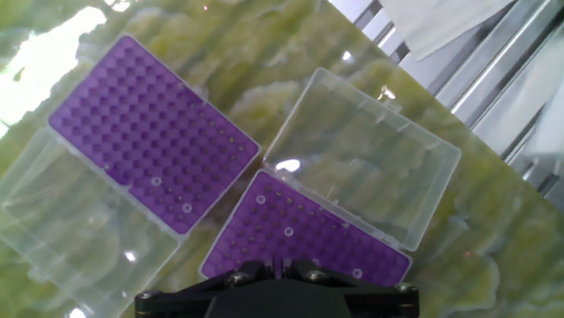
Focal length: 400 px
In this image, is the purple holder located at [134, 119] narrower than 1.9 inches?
Nope
